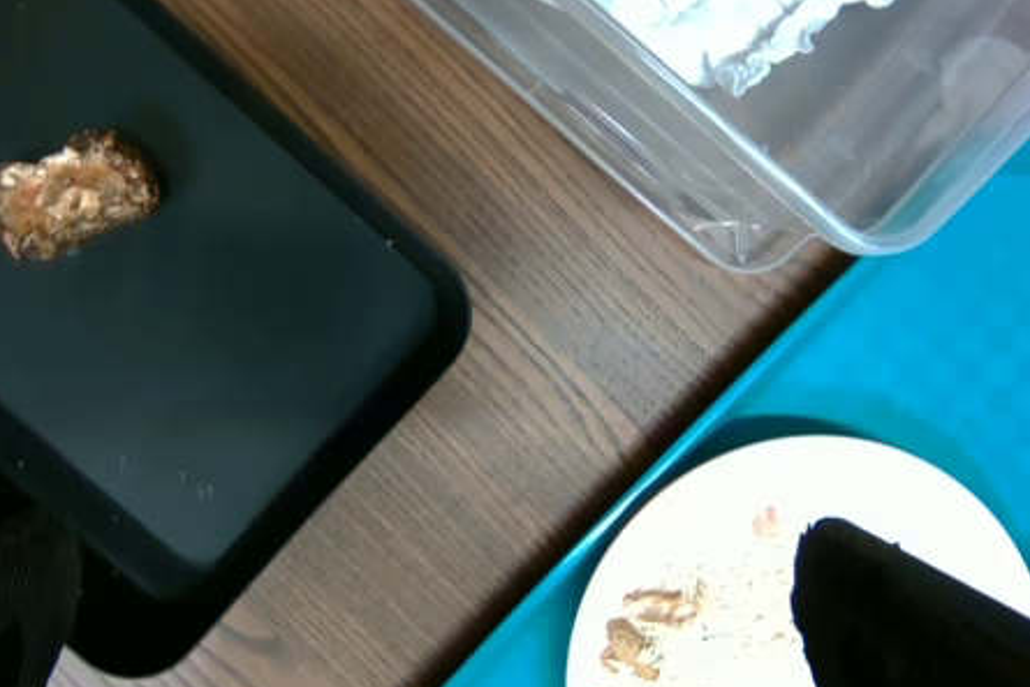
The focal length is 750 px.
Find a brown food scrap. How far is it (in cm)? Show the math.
Position in the image: (49, 202)
Opposite edges: (46, 158), (85, 242)
Size in the image = sqrt((85 - 46)**2 + (242 - 158)**2) = 93 px
Real size ~ 3.3 cm
Depth = focal length * real size / size in the image = 750 * 3.3 / 93 = 26.6 cm
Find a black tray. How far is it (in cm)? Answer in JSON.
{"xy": [151, 385], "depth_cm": 29.6}
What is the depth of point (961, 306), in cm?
30.8
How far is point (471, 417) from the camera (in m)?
0.303
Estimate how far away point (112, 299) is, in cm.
29.4
